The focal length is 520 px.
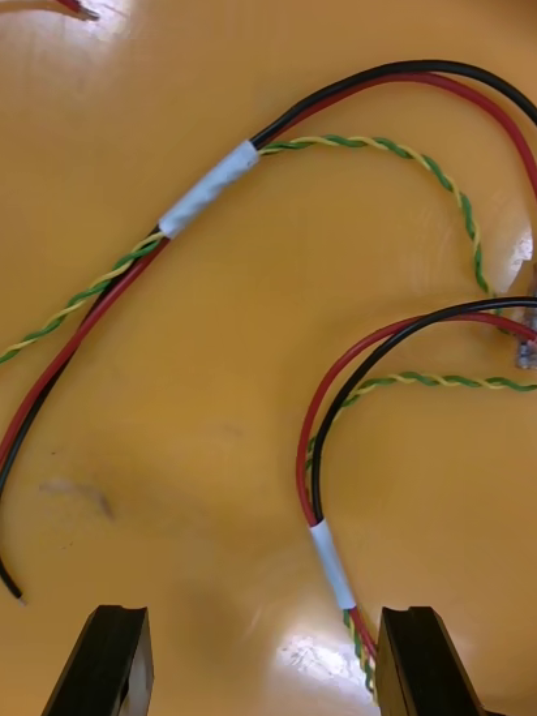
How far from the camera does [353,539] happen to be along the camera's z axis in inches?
4.84

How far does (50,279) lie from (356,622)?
4.20 inches

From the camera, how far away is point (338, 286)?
0.11m

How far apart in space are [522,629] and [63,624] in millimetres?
118

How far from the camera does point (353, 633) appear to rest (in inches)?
4.90

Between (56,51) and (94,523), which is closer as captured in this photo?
(56,51)

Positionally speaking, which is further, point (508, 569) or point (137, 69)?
point (508, 569)

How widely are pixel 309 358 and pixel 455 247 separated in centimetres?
3.8

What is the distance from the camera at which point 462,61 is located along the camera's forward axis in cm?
10.0

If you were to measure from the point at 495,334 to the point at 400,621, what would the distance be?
0.203 feet

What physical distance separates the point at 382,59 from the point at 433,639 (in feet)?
0.35

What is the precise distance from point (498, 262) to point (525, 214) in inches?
0.43

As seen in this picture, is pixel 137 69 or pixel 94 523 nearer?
pixel 137 69

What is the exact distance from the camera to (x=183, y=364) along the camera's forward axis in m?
0.11

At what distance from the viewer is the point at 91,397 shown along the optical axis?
0.12m

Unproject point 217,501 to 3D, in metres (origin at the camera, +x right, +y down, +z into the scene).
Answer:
(-0.012, 0.034, 0.121)

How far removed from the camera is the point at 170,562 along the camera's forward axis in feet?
0.41

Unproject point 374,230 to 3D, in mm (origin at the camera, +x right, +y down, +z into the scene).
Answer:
(22, -26, 107)

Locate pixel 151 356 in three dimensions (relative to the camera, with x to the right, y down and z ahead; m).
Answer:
(-0.026, 0.000, 0.113)

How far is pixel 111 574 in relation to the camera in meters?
0.12

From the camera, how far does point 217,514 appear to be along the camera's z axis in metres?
0.12
